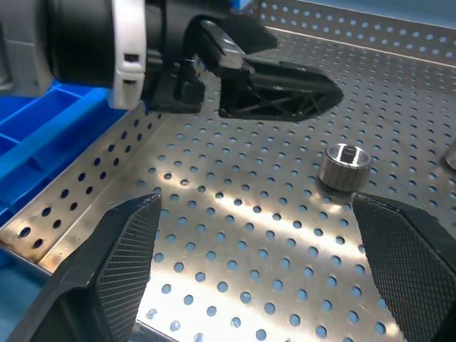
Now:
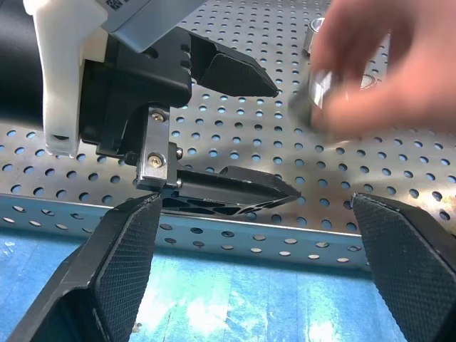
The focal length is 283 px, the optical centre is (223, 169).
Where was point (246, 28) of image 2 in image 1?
[375, 117]
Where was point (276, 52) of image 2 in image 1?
[408, 156]
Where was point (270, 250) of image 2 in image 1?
out of view
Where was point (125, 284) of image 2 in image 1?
on the gripper
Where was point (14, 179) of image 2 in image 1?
hidden
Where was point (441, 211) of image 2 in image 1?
out of view
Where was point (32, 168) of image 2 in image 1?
hidden
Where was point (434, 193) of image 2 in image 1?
out of view
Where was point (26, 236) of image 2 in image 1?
hidden
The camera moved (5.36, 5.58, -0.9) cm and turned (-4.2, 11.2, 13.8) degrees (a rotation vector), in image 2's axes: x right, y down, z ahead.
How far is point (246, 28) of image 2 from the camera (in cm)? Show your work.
In image 1: (375, 117)
Lens distortion: small
With the camera's turn undone = (375, 117) rotated by (4.2, -11.2, -13.8) degrees = (295, 73)
Shift in x = 295 - 246 = 49 px
Pixels from centre = 295 - 223 = 72 px
Depth = (focal length * move right - pixels from centre * move ahead) / shift = (283 * 5.36 - 72 * (-0.9)) / 49 = (1516.88 - (-64.8)) / 49 = 1581.68 / 49 = 32.3 cm
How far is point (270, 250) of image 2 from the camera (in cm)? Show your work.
In image 1: out of view, so can't triangulate
Depth ≈ 15.3 cm
